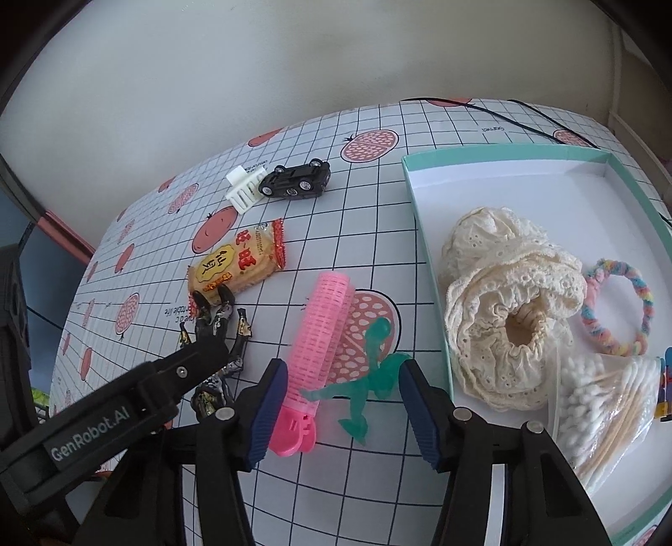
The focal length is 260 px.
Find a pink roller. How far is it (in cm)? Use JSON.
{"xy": [313, 349], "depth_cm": 13.3}
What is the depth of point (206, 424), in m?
0.068
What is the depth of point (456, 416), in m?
0.068
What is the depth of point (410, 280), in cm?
16.1
